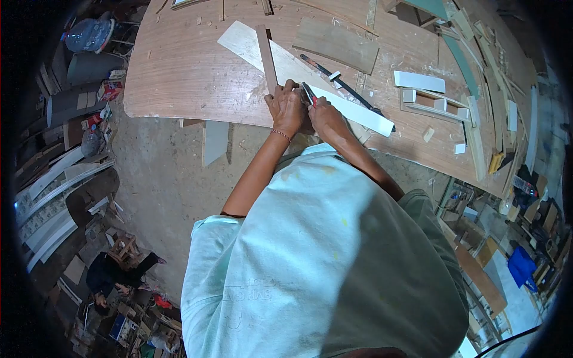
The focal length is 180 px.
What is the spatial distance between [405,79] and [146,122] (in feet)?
5.871

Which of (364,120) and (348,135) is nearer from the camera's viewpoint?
(348,135)

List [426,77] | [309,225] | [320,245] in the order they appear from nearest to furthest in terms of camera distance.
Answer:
[320,245]
[309,225]
[426,77]

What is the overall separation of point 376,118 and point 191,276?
1.655 ft

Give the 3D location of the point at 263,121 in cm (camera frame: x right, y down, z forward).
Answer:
(-8.6, -16.4, 44.9)

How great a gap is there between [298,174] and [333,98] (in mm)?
243

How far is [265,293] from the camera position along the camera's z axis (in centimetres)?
16.2

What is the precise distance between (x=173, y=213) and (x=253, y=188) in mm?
1638

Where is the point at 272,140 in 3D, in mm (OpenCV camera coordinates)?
(-45, -84, 337)

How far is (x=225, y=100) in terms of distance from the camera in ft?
1.387

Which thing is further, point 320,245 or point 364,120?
point 364,120

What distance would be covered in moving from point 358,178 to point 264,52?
36.5 centimetres

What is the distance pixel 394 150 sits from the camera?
0.482 meters

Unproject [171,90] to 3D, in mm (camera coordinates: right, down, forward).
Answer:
(-377, -284, 402)

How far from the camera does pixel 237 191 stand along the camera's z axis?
12.50 inches

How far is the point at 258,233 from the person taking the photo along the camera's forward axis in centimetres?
21.5

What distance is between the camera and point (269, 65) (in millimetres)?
368

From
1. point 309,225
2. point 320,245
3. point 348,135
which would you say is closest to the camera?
point 320,245

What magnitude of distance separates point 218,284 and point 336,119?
1.102ft

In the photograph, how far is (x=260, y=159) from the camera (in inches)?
12.89

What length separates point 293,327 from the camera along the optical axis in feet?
0.445

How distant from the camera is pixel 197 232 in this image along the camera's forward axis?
265mm

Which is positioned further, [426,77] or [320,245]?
[426,77]
